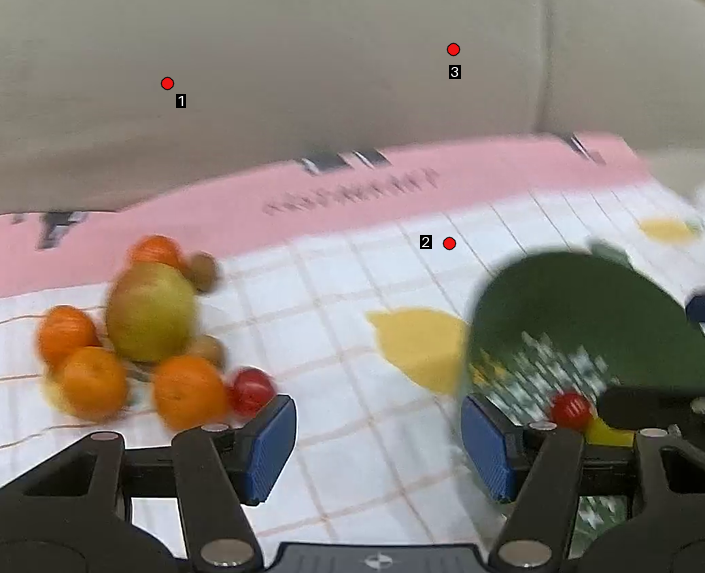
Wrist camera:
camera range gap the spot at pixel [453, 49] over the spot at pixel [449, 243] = 72 mm
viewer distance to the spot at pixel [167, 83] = 417 mm
